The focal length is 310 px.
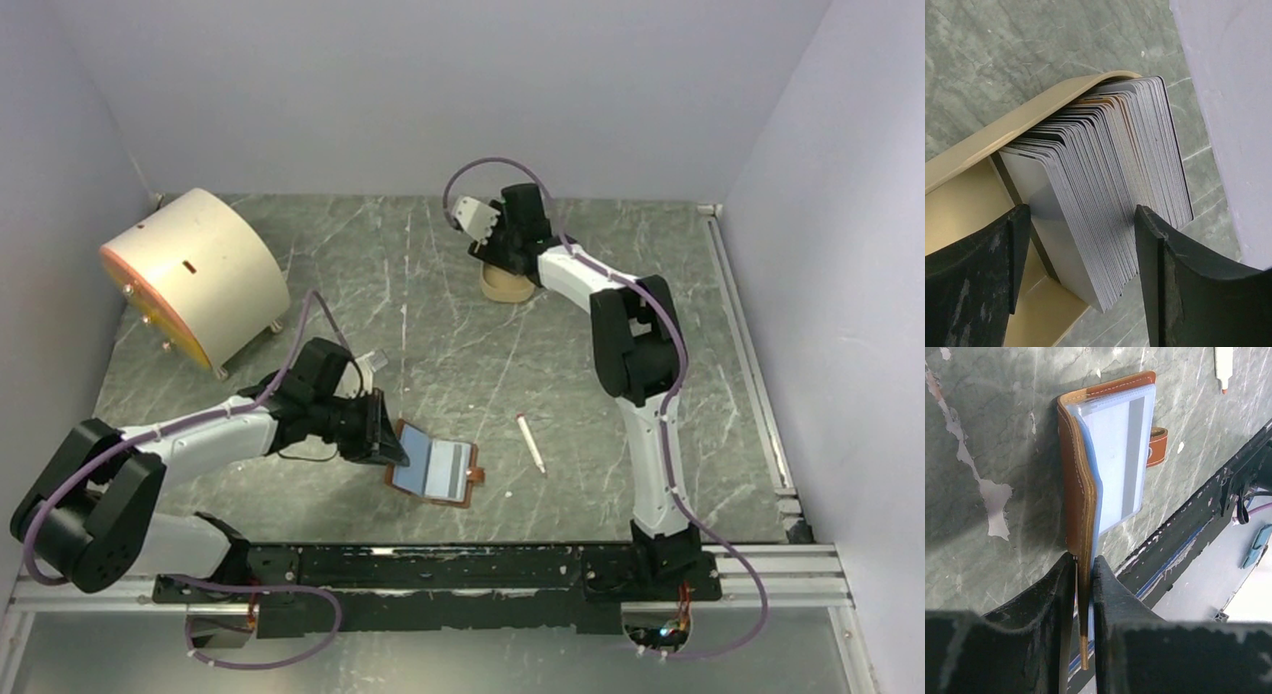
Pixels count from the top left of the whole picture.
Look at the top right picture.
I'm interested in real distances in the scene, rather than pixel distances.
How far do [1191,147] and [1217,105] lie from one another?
4.0 cm

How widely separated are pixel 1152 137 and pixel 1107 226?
0.150 ft

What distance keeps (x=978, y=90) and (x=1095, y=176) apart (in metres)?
0.074

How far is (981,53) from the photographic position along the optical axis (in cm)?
15.0

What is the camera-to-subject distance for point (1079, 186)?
0.127 metres

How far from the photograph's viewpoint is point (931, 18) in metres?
0.135

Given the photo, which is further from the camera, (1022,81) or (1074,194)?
(1022,81)

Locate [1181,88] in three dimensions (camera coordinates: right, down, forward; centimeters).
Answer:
(6.6, -6.8, 25.0)

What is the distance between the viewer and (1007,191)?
16.3 cm

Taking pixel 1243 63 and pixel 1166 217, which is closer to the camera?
pixel 1166 217

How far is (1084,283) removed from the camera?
148mm

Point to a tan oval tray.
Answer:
[926, 181]

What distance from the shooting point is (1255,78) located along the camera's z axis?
22.5cm

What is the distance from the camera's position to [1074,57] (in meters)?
0.183

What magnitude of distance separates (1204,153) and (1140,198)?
0.159 m

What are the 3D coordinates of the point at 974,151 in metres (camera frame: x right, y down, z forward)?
(-0.048, -0.009, 0.121)

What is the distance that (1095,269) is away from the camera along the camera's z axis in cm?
14.1

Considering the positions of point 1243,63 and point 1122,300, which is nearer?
point 1243,63

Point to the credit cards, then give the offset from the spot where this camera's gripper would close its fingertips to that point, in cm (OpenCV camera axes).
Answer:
(1122, 181), offset (1.8, -1.4, -0.9)
